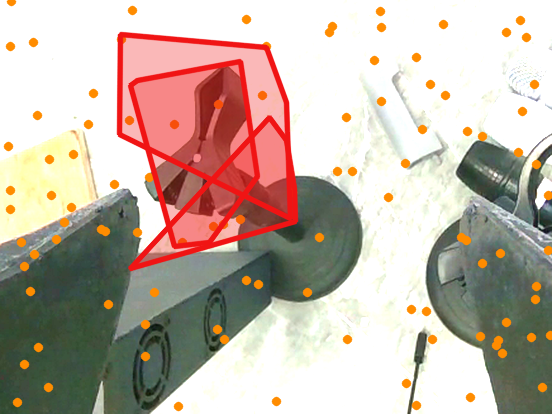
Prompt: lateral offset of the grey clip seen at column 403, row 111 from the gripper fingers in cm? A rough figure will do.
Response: right: 8

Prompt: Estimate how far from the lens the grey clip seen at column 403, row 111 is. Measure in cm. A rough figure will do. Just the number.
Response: 49

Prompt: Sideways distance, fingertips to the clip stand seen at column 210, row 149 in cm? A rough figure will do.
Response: left: 5

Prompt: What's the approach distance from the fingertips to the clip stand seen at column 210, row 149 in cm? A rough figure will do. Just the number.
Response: 9

